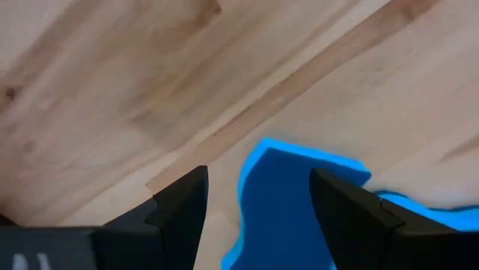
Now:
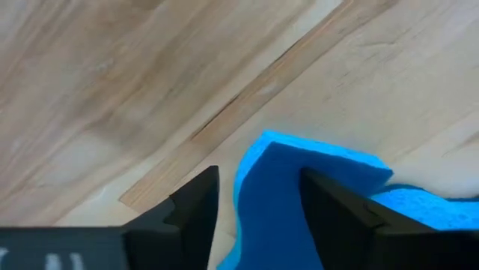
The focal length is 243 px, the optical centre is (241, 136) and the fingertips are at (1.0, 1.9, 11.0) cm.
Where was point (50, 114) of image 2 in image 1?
[104, 109]
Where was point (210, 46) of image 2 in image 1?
[235, 64]
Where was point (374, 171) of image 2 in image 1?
[355, 173]
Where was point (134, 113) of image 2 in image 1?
[168, 113]
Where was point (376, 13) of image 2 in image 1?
[369, 46]
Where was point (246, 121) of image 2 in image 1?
[257, 126]
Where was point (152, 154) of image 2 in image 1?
[178, 148]
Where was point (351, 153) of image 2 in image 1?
[337, 158]
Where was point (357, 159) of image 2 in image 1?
[341, 163]
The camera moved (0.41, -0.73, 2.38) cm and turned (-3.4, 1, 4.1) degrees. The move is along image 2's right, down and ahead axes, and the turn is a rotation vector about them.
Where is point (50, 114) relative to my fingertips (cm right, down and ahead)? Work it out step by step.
In image 1: (104, 109)
Lens distortion: small
Without the rotation = (104, 109) rotated by (3.4, -1, -4.1) degrees = (95, 104)
Parallax in x = 95 - 50 = 45 px
Pixels from centre = 95 - 241 = -146 px
Depth = (focal length · move right - pixels from centre · move ahead) / parallax = (243 · 0.41 - (-146) · 2.38) / 45 = (99.63 - (-347.48)) / 45 = 447.11 / 45 = 9.9 cm
Right of the camera = (x - centre x) · depth / focal length = (50 - 241) · 9.9 / 243 = -7.8 cm
Down from the camera = (y - centre y) · depth / focal length = (114 - 136) · 9.9 / 243 = -0.9 cm
Offset = (right, down, depth) - fingertips = (-7.8, -0.9, 9.9) - (1.0, 1.9, 11.0) = (-8.8, -2.8, -1.1) cm
Is that point where the fingertips would close? no
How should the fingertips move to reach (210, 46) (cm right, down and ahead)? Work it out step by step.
In image 1: (235, 64)
Lens distortion: small
Without the rotation = (235, 64) rotated by (3.4, -1, -4.1) degrees = (225, 49)
Parallax in x = 225 - 210 = 15 px
Pixels from centre = 225 - 241 = -16 px
Depth = (focal length · move right - pixels from centre · move ahead) / parallax = (243 · 0.41 - (-16) · 2.38) / 15 = (99.63 - (-38.08)) / 15 = 137.71 / 15 = 9.2 cm
Right of the camera = (x - centre x) · depth / focal length = (210 - 241) · 9.2 / 243 = -1.2 cm
Down from the camera = (y - centre y) · depth / focal length = (46 - 136) · 9.2 / 243 = -3.4 cm
Offset = (right, down, depth) - fingertips = (-1.2, -3.4, 9.2) - (1.0, 1.9, 11.0) = (-2.2, -5.3, -1.8) cm
Is that point where the fingertips would close? no
